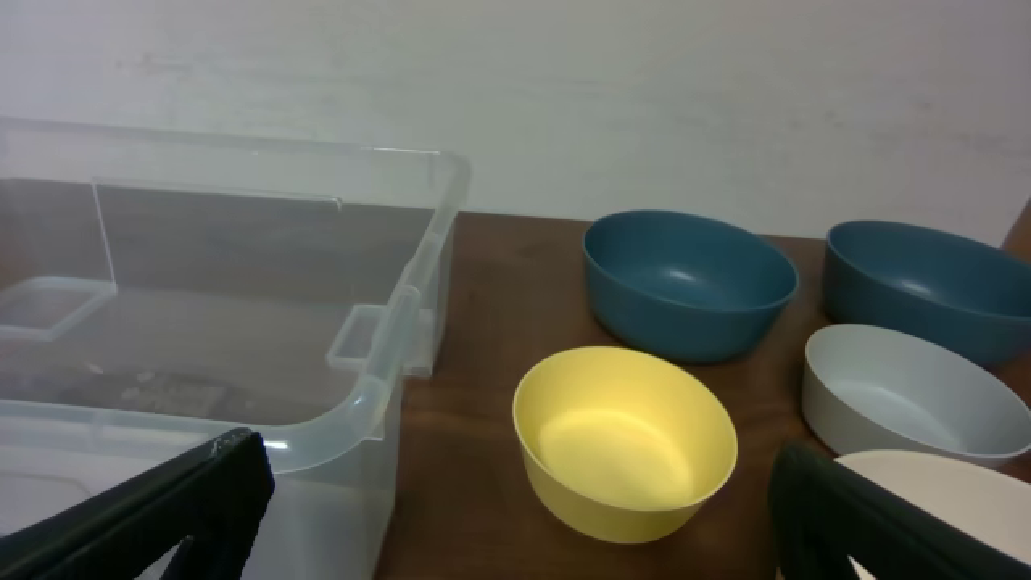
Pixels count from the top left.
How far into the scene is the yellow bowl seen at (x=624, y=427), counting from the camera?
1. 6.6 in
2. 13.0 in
2
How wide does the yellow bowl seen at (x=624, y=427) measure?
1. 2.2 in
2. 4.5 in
2
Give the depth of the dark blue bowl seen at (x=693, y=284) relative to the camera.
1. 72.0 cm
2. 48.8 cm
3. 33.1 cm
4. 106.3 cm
2
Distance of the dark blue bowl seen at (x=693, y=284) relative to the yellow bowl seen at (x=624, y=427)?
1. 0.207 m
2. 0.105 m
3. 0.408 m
1
